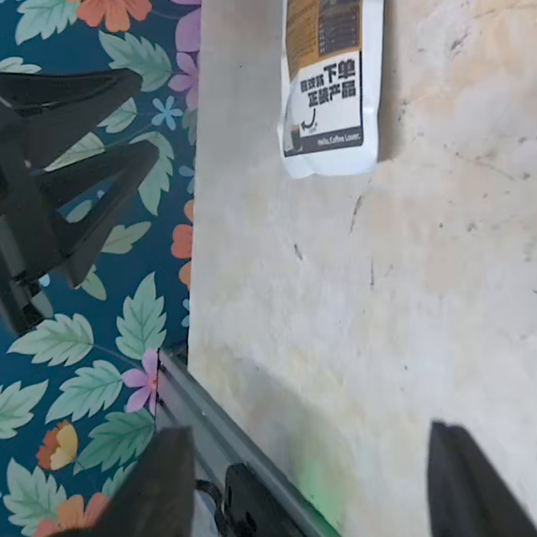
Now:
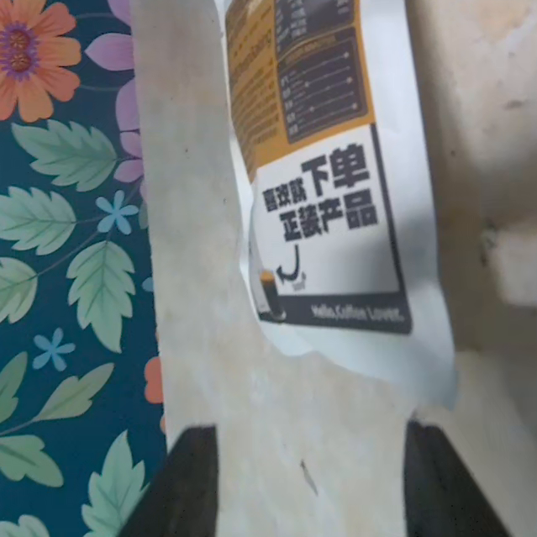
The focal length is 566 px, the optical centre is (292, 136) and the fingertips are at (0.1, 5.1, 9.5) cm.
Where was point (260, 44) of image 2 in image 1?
[310, 5]
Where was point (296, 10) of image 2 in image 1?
out of view
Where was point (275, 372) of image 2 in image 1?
[285, 197]
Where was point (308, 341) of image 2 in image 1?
[311, 165]
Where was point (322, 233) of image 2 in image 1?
[329, 101]
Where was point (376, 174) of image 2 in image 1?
[358, 74]
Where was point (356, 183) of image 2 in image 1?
[349, 77]
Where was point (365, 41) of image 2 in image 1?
[363, 12]
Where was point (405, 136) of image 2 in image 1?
[373, 59]
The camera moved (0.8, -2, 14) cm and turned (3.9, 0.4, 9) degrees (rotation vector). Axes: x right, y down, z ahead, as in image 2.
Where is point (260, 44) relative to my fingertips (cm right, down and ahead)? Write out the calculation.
Same point in image 1: (310, 5)
Lens distortion: small, but non-square pixels can throw off triangulation
Depth ~ 15.9 cm
Right of the camera ~ -0.9 cm
Down from the camera ~ -2.4 cm
From the fingertips = (right, down, depth) - fingertips = (-0.9, -2.4, 15.9) - (0.1, 5.1, 9.5) = (-1.0, -7.5, 6.4) cm
Would the fingertips close on that exact spot? no
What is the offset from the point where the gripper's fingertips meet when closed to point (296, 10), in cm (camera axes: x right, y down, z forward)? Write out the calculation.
Same point in image 1: out of view, so can't triangulate
Depth ~ 14.2 cm
Right of the camera ~ 0.1 cm
Down from the camera ~ -3.0 cm
From the fingertips = (right, down, depth) - fingertips = (0.1, -3.0, 14.2) - (0.1, 5.1, 9.5) = (0.0, -8.1, 4.7) cm
Would the fingertips close on that exact spot? no
